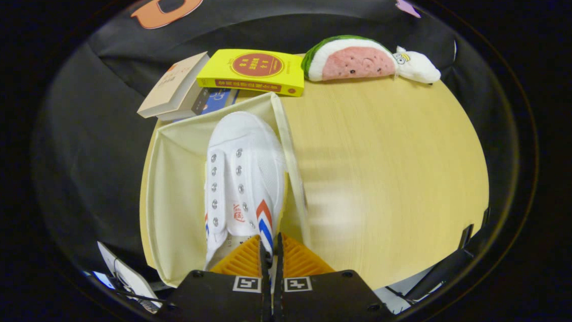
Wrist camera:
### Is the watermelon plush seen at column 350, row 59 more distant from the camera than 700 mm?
No

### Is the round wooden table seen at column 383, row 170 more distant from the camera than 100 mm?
Yes

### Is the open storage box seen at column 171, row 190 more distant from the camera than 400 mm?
No

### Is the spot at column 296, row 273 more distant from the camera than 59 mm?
Yes

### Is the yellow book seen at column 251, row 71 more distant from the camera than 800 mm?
No

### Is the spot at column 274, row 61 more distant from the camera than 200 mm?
Yes

